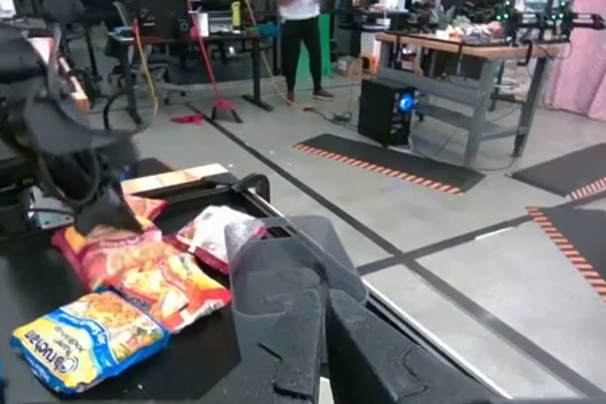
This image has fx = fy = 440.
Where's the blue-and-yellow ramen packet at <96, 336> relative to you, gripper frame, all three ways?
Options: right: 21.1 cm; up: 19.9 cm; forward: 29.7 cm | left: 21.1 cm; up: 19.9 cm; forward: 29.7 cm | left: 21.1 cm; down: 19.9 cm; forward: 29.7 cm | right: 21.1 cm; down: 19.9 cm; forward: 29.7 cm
left: 21.1 cm; down: 19.9 cm; forward: 29.7 cm
